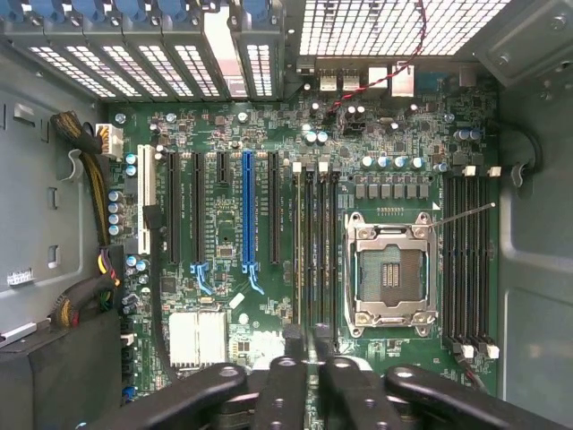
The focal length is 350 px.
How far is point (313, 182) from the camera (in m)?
0.287
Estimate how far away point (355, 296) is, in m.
0.288
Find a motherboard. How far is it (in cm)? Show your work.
Pixel: (311, 219)
Edges: (113, 238), (497, 233)
Span in pixels = √((497 - 113)² + (238 - 233)²) = 384 px
Actual span ≈ 32.0 cm
Depth = focal length · actual span / span in pixels = 350 · 32.0 / 384 = 29.2 cm
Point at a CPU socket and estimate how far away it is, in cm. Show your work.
Pixel: (390, 262)
Edges: (389, 223), (391, 326)
Span in pixels = √((391 - 389)² + (326 - 223)²) = 103 px
Actual span ≈ 8.4 cm
Depth = focal length · actual span / span in pixels = 350 · 8.4 / 103 = 28.5 cm
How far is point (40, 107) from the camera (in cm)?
21.9
